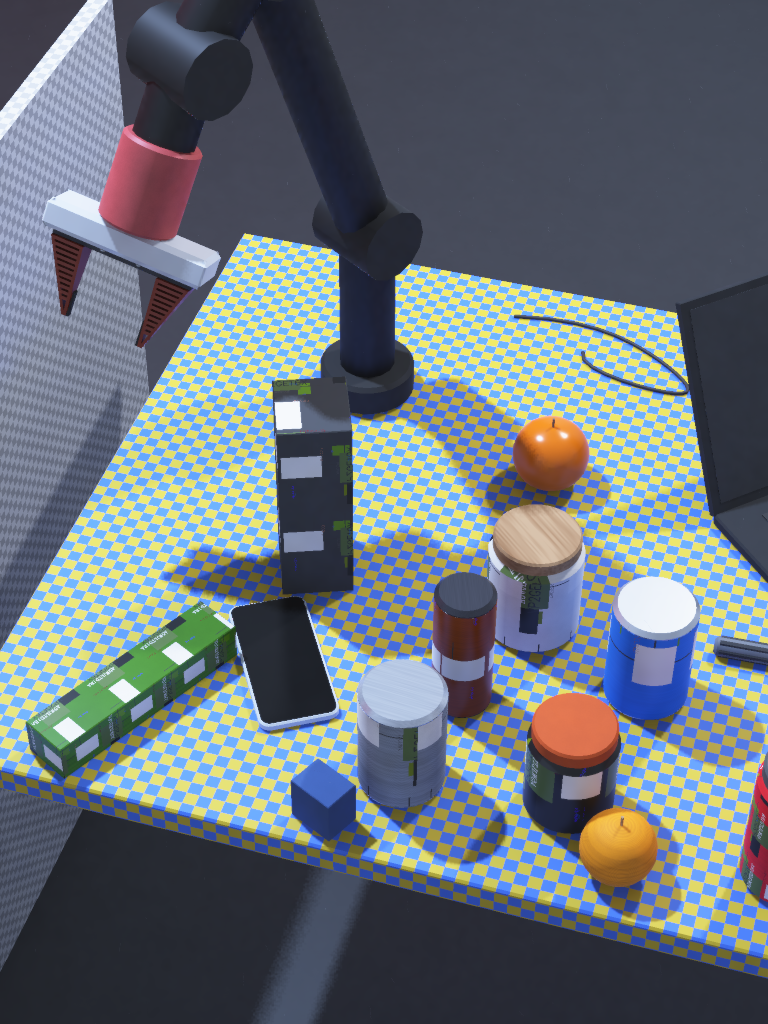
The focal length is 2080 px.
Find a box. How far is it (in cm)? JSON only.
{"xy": [131, 689], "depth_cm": 177.7}
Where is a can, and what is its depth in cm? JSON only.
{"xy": [651, 647], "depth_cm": 173.7}
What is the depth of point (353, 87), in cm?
384.2
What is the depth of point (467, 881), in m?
1.68
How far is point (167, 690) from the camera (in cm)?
180.3
